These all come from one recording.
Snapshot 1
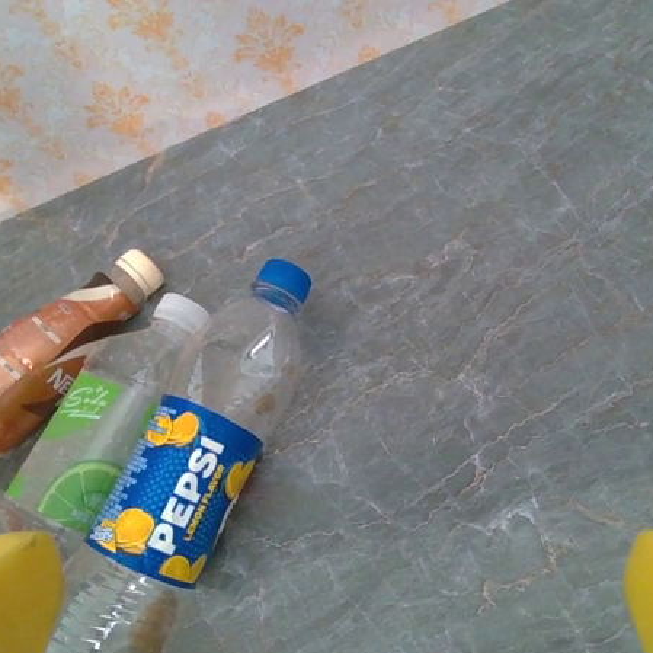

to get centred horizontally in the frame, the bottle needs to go right.
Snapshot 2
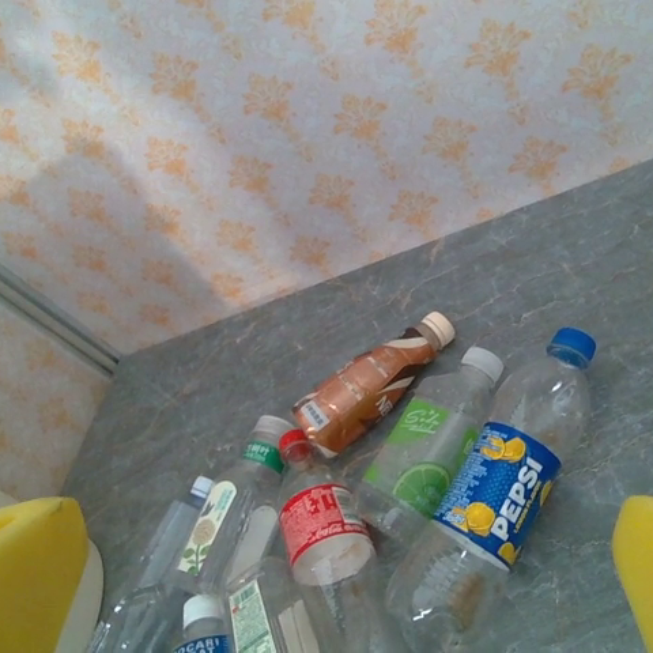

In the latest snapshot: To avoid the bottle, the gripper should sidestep left.
